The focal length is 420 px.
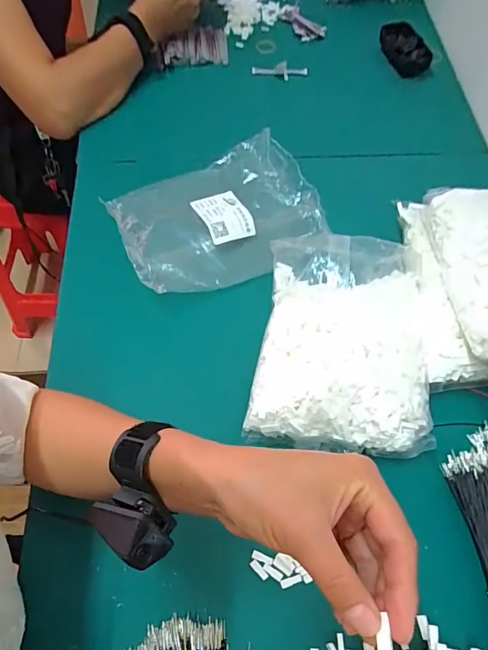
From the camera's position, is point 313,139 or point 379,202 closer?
point 379,202

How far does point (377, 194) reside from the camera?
783 millimetres

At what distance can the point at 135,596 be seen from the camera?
0.318 metres

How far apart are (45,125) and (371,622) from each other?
30.31 inches

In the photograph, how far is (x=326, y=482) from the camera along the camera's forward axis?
20.4 cm

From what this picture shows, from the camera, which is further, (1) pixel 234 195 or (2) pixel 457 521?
(1) pixel 234 195

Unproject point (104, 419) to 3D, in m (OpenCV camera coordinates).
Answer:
(-0.107, 0.077, 0.308)

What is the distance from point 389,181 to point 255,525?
26.93 inches

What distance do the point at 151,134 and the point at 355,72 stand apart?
14.64 inches

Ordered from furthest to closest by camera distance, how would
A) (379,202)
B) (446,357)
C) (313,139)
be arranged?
(313,139)
(379,202)
(446,357)

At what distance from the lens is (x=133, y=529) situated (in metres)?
0.230

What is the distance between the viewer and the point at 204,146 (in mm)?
906

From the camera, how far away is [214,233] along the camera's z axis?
56.2 centimetres

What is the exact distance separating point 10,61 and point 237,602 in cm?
72.7

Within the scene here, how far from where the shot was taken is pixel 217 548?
1.135ft

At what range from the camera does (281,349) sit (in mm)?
432

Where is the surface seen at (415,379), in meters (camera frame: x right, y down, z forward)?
(0.165, 0.063, 0.418)

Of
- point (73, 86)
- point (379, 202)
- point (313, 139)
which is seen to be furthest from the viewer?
point (313, 139)

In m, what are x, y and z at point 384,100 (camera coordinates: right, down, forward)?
(0.242, -0.362, 0.898)

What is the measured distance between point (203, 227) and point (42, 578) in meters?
0.440

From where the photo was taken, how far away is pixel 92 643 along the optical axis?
0.961 feet

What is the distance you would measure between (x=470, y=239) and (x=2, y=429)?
18.51 inches
